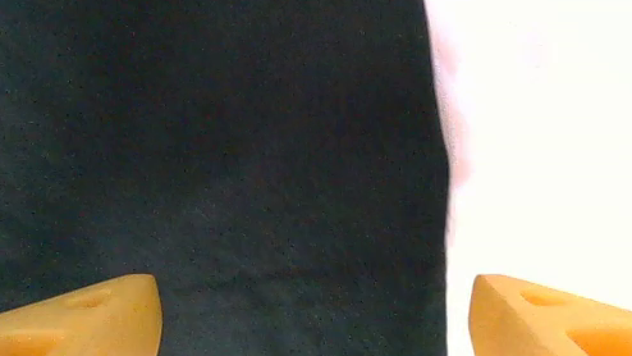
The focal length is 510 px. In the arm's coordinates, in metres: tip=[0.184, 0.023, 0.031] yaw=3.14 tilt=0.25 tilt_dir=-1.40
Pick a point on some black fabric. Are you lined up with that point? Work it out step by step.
Black fabric: pixel (168, 68)
Where the gripper would land: (319, 237)
Gap right in the image ≈ -0.034 m
Gap up in the image ≈ 0.040 m
Image right, in the arm's axes = (cos(yaw), sin(yaw)) = (cos(3.14), sin(3.14)) = (-1.000, 0.002)
Image up, in the arm's axes = (-sin(yaw), cos(yaw)) = (-0.002, -1.000)
Move = gap right * image right + gap up * image up = -0.034 * (-1.000, 0.002) + 0.040 * (-0.002, -1.000) = (0.034, -0.040) m
New position = tip + move = (0.184, 0.023) + (0.034, -0.040) = (0.218, -0.017) m
Length of the move = sqrt(0.034^2 + (-0.040)^2) = 0.052 m
Lined up (within 0.02 m)? 0.052 >= 0.02, so no
